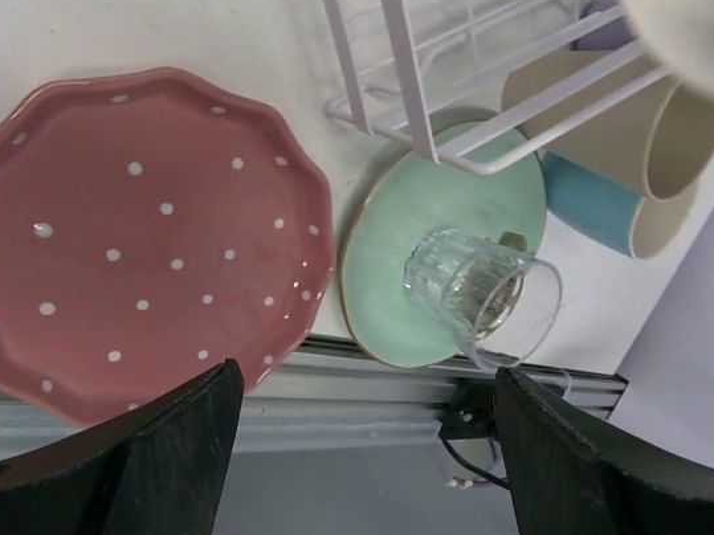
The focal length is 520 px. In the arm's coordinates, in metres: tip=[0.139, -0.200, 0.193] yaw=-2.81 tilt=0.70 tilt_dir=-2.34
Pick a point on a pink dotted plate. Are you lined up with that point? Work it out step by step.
Pink dotted plate: at (149, 236)
Where the gripper would land if lowered vertically: (175, 194)
Offset right in the image ≈ -0.018 m
Offset up in the image ≈ -0.019 m
Image right, in the arm's axes = (cos(yaw), sin(yaw)) = (cos(-2.81), sin(-2.81)) = (-0.946, -0.326)
Image up, in the arm's axes = (-sin(yaw), cos(yaw)) = (0.326, -0.946)
Move = offset right × image right + offset up × image up = -0.018 × (-0.946, -0.326) + (-0.019) × (0.326, -0.946) = (0.011, 0.024) m
New position = tip + move = (0.139, -0.200) + (0.011, 0.024) = (0.150, -0.176) m
Distance to move = √(0.011² + 0.024²) = 0.026 m
Lined up (within 0.02 m)? 0.026 ≥ 0.02, so no
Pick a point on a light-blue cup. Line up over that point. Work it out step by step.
Light-blue cup: at (608, 217)
Where the gripper would land if lowered vertically: (175, 194)
Offset right in the image ≈ 0.279 m
Offset up in the image ≈ -0.053 m
Image right, in the arm's axes = (cos(yaw), sin(yaw)) = (cos(-2.81), sin(-2.81)) = (-0.946, -0.326)
Image up, in the arm's axes = (-sin(yaw), cos(yaw)) = (0.326, -0.946)
Move = offset right × image right + offset up × image up = 0.279 × (-0.946, -0.326) + (-0.053) × (0.326, -0.946) = (-0.281, -0.041) m
New position = tip + move = (0.139, -0.200) + (-0.281, -0.041) = (-0.142, -0.241) m
Distance to move = √((-0.281)² + (-0.041)²) = 0.284 m
Lined up before the move (within 0.02 m)? 0.284 ≥ 0.02, so no
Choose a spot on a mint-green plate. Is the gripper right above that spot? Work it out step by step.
Mint-green plate: at (420, 197)
Where the gripper would land if lowered vertically: (175, 194)
Offset right in the image ≈ 0.162 m
Offset up in the image ≈ -0.037 m
Image right, in the arm's axes = (cos(yaw), sin(yaw)) = (cos(-2.81), sin(-2.81)) = (-0.946, -0.326)
Image up, in the arm's axes = (-sin(yaw), cos(yaw)) = (0.326, -0.946)
Move = offset right × image right + offset up × image up = 0.162 × (-0.946, -0.326) + (-0.037) × (0.326, -0.946) = (-0.165, -0.018) m
New position = tip + move = (0.139, -0.200) + (-0.165, -0.018) = (-0.026, -0.218) m
Distance to move = √((-0.165)² + (-0.018)²) = 0.166 m
Lined up (within 0.02 m)? 0.166 ≥ 0.02, so no
